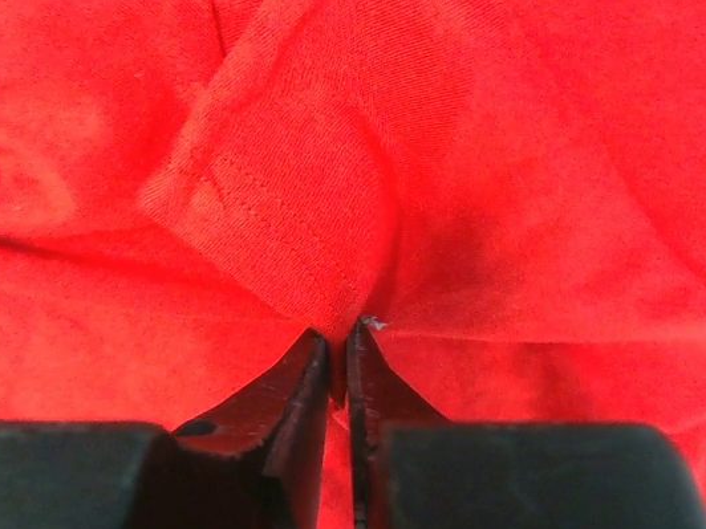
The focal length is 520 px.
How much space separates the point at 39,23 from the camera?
11.5 cm

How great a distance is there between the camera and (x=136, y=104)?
0.401 ft

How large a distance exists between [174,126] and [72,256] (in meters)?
0.049

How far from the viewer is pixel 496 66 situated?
0.120 meters

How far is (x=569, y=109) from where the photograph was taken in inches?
4.93

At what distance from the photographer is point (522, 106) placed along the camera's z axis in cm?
12.3

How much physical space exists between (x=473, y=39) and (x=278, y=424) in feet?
0.304

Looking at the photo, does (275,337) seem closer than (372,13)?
No

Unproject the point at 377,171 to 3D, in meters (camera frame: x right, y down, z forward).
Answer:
(0.006, -0.023, 0.131)

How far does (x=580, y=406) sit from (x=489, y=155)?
0.277ft

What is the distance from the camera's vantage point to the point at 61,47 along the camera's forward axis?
0.116 meters

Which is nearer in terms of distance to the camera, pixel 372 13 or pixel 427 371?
pixel 372 13

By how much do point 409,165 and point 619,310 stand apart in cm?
6.9

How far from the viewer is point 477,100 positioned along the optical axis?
12.3cm

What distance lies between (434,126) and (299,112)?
0.108 feet

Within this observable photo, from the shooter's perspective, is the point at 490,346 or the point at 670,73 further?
the point at 490,346

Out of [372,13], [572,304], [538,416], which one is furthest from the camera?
[538,416]

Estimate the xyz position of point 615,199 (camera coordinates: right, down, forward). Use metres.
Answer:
(0.067, -0.017, 0.133)

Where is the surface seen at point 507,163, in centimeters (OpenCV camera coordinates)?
(3.8, -2.5, 12.8)

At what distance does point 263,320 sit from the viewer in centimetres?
15.0

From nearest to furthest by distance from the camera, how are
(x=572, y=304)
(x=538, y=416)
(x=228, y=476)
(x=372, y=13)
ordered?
(x=228, y=476) → (x=372, y=13) → (x=572, y=304) → (x=538, y=416)

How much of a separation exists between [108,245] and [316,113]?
0.222 ft

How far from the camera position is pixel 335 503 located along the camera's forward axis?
0.172m
